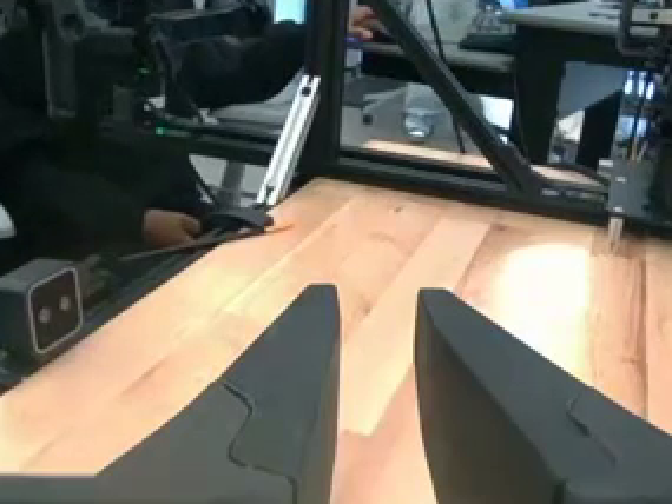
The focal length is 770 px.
[request] Pixel (651,36) and pixel (472,439): which one is nearer to the camera? Use a full sentence.
[reply] Checking pixel (651,36) against pixel (472,439), the one with less depth is pixel (472,439).
[request] Say the depth of pixel (262,234). Use a full sentence.
[reply] Pixel (262,234) appears at a camera distance of 66.4 centimetres.
[request] Is pixel (359,309) less than 90 centimetres away from where the picture was taken? Reply YES or NO.
[reply] YES.
[request] How far is pixel (187,319) from me, looking through this camera? Use a full sentence.
[reply] Pixel (187,319) is at a depth of 51.6 centimetres.
[request] Check whether the distance from the camera to pixel (668,378) is below 79 centimetres. Reply YES or NO.
[reply] YES.
[request] what depth is pixel (15,469) at
Use a full sentence.
[reply] The camera sees pixel (15,469) at a depth of 36.5 centimetres.
